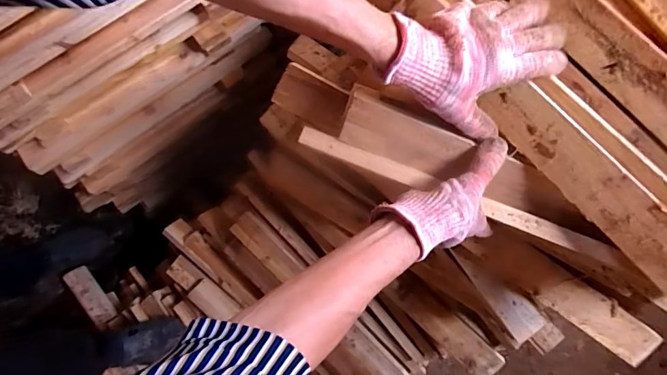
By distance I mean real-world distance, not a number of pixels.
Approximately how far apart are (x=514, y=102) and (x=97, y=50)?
0.58 metres

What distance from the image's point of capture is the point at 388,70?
363mm

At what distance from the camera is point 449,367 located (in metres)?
1.76

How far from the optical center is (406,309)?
730 mm

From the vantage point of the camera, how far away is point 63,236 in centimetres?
106.7

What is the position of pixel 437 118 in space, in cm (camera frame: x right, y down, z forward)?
(11.2, -7.4, 45.3)

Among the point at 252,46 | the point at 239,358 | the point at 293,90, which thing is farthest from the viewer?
the point at 252,46

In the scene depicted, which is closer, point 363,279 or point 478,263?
point 363,279

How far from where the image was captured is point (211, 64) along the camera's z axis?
0.85 m

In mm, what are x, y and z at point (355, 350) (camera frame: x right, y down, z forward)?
(43, 315, 813)

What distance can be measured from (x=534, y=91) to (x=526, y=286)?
271 mm

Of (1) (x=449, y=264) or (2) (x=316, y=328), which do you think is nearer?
(2) (x=316, y=328)

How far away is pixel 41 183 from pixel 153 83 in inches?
24.64

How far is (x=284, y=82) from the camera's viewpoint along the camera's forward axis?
1.637 ft

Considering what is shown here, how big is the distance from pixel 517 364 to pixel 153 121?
1.73 meters

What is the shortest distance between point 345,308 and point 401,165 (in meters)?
0.18

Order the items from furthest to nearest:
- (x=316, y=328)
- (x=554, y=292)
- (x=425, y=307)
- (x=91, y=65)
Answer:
1. (x=425, y=307)
2. (x=91, y=65)
3. (x=554, y=292)
4. (x=316, y=328)

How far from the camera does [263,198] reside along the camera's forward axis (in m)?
0.82

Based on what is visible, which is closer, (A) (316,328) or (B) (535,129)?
(A) (316,328)

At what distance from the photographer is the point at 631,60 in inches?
15.83

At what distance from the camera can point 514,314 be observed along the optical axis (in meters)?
0.57

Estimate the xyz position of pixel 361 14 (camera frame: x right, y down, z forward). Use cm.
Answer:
(2.3, -14.1, 34.3)

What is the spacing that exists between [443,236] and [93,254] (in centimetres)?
96.4
